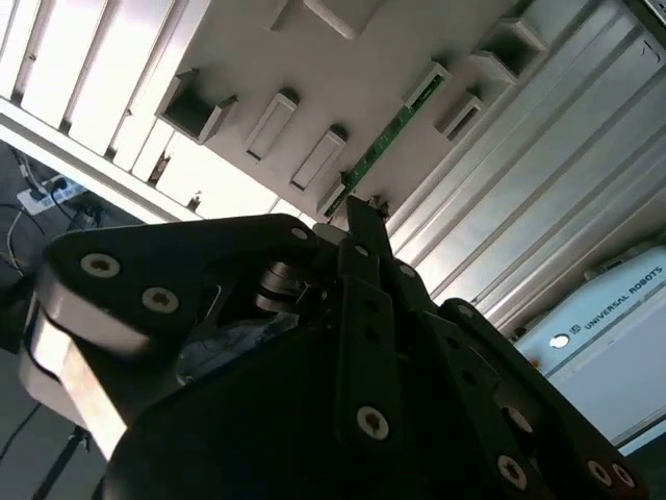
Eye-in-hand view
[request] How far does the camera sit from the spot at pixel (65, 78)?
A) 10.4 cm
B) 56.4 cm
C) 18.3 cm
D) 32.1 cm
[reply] D
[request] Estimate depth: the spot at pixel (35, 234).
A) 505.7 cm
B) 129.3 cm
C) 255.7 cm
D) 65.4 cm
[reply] B
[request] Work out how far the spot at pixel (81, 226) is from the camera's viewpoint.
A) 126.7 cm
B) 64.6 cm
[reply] A
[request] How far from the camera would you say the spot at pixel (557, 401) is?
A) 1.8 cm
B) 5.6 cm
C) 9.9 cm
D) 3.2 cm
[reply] C
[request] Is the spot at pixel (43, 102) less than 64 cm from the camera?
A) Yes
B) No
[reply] A
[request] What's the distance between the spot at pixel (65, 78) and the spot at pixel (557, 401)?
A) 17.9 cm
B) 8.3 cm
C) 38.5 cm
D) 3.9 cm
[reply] C
